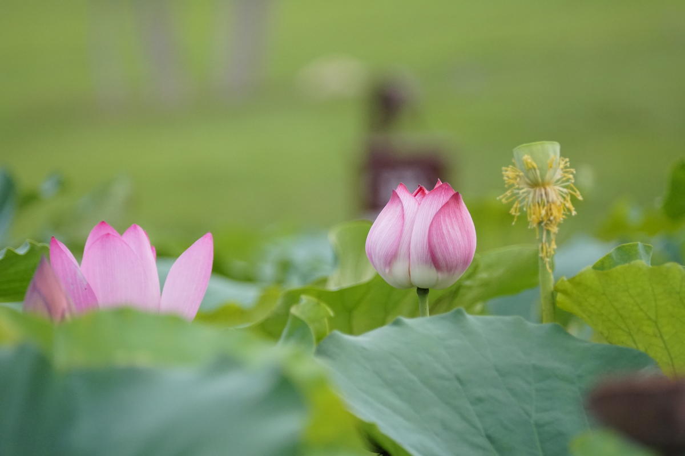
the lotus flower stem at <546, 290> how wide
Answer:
1.2 centimeters
